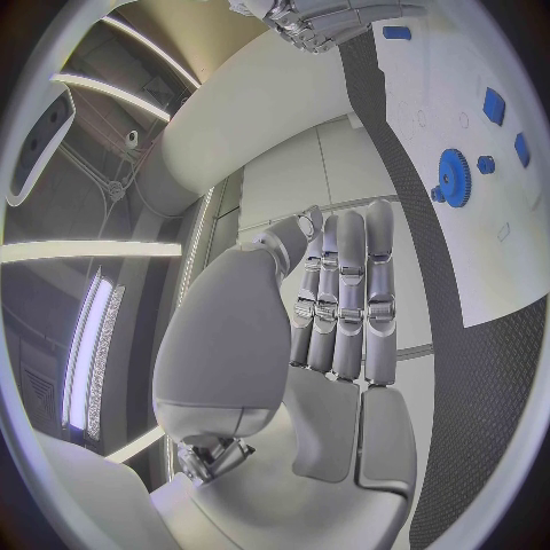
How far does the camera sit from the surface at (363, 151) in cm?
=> 106.5 centimetres
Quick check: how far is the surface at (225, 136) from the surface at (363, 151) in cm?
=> 119.8 centimetres
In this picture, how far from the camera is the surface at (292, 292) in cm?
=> 97.6 centimetres
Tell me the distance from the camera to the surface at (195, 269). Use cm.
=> 169.0 centimetres
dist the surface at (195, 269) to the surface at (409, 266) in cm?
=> 203.5 centimetres
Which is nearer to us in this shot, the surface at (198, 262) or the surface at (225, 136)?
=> the surface at (225, 136)
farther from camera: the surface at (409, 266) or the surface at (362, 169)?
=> the surface at (362, 169)
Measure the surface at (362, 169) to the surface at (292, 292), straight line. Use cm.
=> 98.0 centimetres
